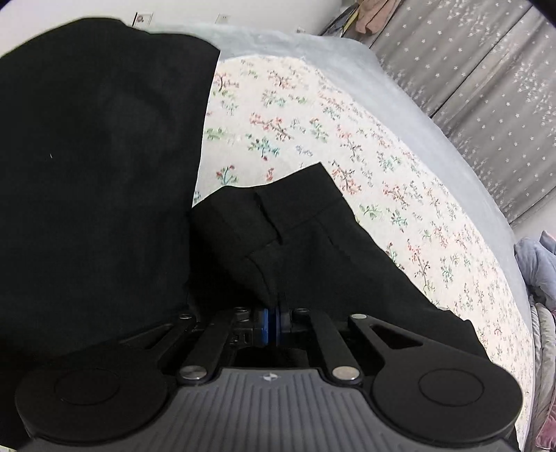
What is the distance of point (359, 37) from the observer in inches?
68.71

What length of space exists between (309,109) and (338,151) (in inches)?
3.97

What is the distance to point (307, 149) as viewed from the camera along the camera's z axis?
1.058 feet

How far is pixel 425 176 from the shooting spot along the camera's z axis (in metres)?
0.470

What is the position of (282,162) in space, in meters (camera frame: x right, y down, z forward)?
(0.014, -0.084, 0.288)

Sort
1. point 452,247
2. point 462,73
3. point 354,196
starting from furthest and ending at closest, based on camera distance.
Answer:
point 462,73 > point 452,247 > point 354,196

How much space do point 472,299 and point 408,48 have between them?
7.498 ft

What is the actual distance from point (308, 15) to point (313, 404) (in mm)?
2280

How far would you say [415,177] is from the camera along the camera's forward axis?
0.433 meters

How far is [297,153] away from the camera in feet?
1.016

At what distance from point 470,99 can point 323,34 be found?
1416 mm

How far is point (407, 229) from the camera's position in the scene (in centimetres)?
33.0

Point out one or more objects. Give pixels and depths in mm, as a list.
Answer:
- floral sheet (348,139): 382 mm

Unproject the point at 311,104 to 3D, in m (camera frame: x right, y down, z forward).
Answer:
(0.069, -0.225, 0.400)

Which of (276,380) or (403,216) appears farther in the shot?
(403,216)

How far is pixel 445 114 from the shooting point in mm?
1639

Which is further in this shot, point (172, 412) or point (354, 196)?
point (354, 196)

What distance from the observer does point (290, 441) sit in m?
0.037
